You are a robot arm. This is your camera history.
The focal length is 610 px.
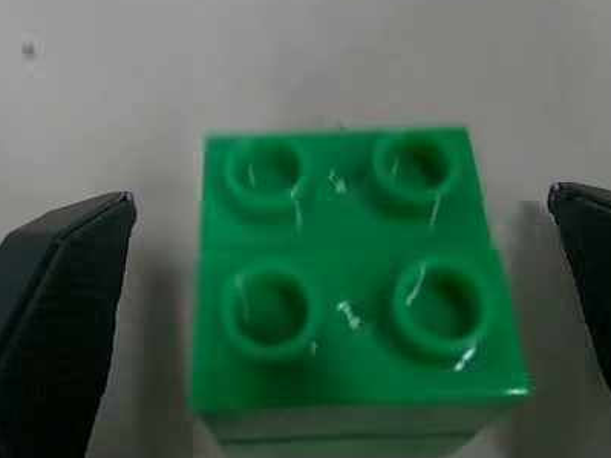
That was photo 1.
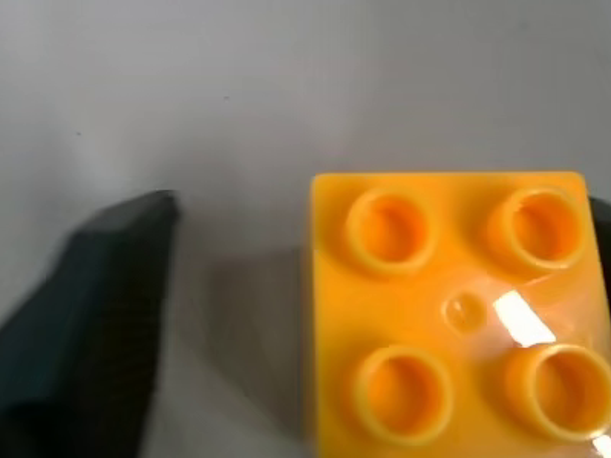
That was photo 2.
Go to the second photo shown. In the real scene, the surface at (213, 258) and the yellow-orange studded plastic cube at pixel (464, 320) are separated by 2 inches, point to point.
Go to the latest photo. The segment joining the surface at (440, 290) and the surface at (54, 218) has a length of 3 inches.
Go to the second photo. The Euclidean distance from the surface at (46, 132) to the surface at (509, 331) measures 3 inches.
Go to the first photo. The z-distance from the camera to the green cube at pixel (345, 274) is 3 inches.
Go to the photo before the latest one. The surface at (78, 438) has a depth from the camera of 3 inches.
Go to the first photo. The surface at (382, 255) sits 3 inches from the camera.
